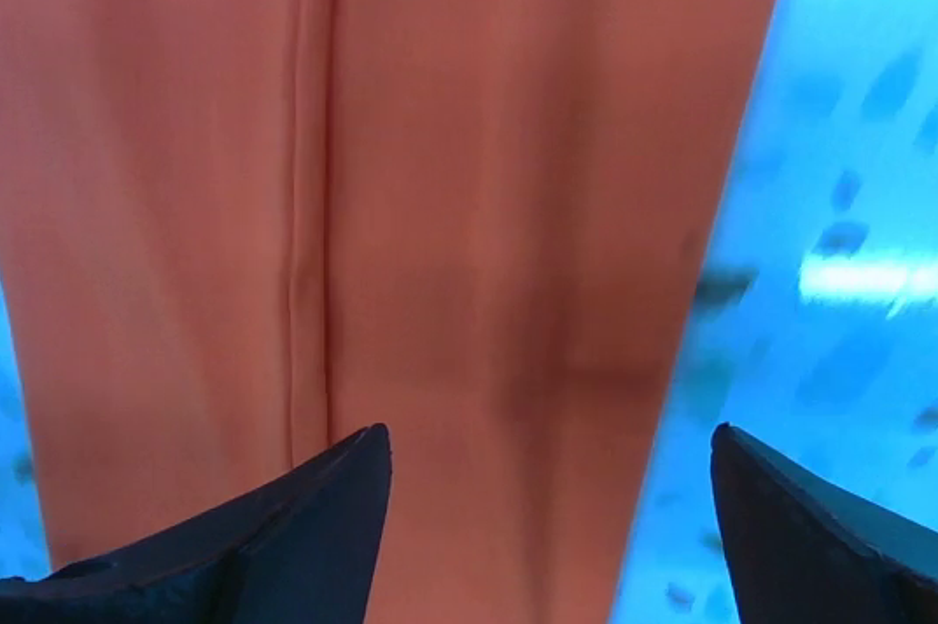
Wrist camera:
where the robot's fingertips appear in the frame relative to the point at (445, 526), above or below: Above.
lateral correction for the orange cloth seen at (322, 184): Left.
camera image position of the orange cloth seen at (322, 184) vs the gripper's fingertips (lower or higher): Higher.
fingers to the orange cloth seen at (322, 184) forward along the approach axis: 7 cm.
